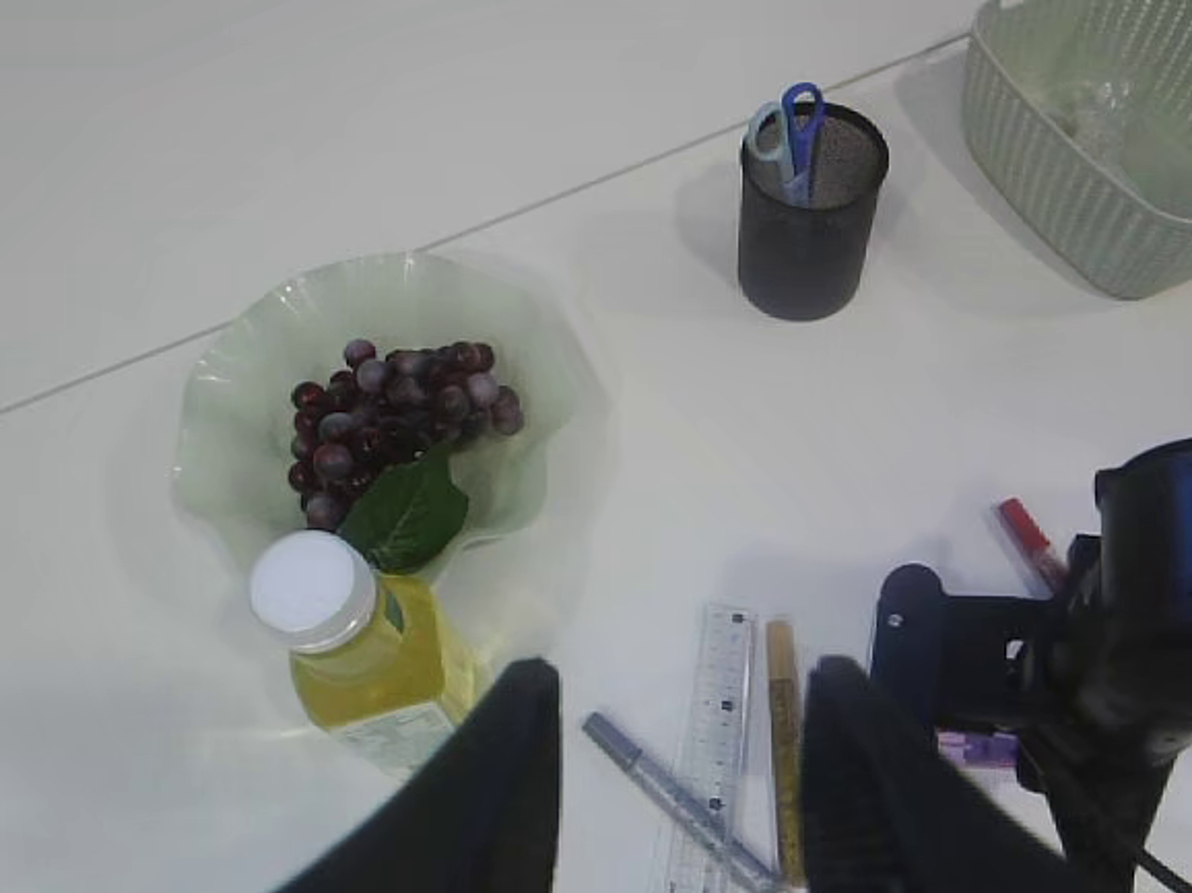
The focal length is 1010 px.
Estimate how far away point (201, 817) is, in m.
0.519
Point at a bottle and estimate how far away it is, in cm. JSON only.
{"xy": [363, 650], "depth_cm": 37.9}
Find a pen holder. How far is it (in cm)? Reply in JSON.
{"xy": [811, 217], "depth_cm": 55.6}
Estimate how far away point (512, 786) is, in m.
0.090
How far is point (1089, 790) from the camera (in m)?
0.376
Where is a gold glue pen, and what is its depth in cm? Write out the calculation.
Position in the image: (784, 751)
Opposite edges: (779, 619), (793, 885)
Size in pixels = √((793 − 779)² + (885 − 619)²) = 266 px
Physical size ≈ 13.1 cm
Depth = focal length × physical size / size in pixels = 1010 × 13.1 / 266 = 49.7 cm
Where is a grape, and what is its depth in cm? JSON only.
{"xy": [403, 403], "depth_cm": 53.7}
